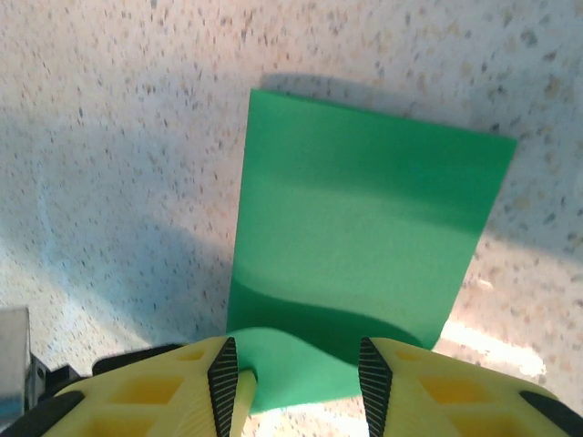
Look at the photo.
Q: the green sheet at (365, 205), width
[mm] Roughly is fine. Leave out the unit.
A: 99
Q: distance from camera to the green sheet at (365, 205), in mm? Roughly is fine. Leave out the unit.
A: 137
